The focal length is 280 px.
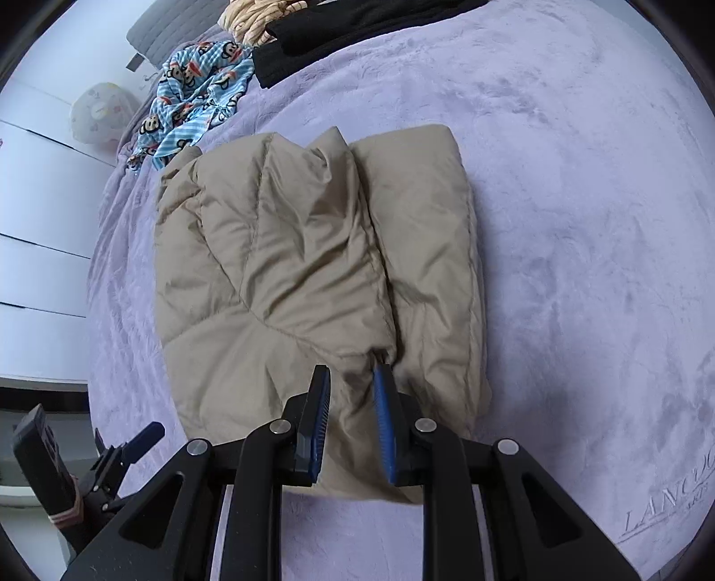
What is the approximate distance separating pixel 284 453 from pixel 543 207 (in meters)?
0.248

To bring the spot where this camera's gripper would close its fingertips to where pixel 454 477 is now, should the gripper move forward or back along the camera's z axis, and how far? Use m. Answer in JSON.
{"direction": "back", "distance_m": 0.074}

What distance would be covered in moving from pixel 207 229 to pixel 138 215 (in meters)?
0.590

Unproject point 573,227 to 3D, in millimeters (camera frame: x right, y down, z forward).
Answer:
(186, -65, 167)

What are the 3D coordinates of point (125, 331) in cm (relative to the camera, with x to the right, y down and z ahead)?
(-48.7, 5.7, 45.2)

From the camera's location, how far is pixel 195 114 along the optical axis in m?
0.452

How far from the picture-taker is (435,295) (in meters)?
0.137

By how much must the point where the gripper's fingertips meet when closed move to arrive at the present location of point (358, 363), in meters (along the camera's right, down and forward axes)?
(0.004, -0.006, 0.015)

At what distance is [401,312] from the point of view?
0.501ft

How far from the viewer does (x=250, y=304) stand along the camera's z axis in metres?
0.169

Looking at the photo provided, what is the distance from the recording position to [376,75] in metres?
0.275

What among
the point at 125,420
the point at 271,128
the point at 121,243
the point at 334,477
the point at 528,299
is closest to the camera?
the point at 334,477

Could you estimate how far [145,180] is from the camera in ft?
1.792

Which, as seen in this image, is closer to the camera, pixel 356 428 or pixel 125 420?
pixel 356 428

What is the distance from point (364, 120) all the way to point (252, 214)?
8.09 inches

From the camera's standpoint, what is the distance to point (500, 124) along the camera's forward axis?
20.3cm

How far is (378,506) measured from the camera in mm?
201

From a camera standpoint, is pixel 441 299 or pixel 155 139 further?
pixel 155 139

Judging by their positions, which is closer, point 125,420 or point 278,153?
point 278,153

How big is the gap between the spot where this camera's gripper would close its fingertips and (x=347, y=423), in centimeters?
2.6

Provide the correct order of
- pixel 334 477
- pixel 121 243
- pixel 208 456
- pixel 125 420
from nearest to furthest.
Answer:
pixel 208 456 → pixel 334 477 → pixel 125 420 → pixel 121 243

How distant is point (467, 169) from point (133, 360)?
627 mm

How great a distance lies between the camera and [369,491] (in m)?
0.125

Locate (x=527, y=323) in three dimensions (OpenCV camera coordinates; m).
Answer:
(0.137, 0.014, 0.181)

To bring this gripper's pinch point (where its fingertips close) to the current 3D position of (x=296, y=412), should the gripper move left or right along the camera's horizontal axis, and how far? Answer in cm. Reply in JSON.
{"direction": "left", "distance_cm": 1.9}

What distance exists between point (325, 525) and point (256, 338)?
0.214 meters

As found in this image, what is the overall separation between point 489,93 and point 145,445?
1.680 feet
